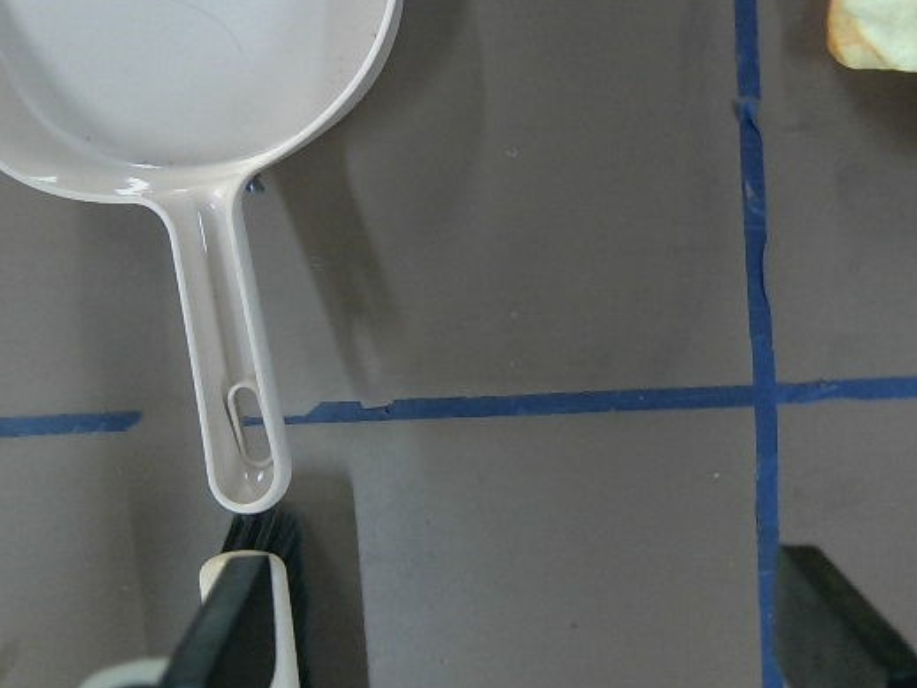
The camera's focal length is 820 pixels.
| lateral and vertical TCP move to the dustpan at pixel x=152, y=20 | 15 cm to the left, 15 cm up |
| the dustpan at pixel x=152, y=20 observed depth | 37 cm |
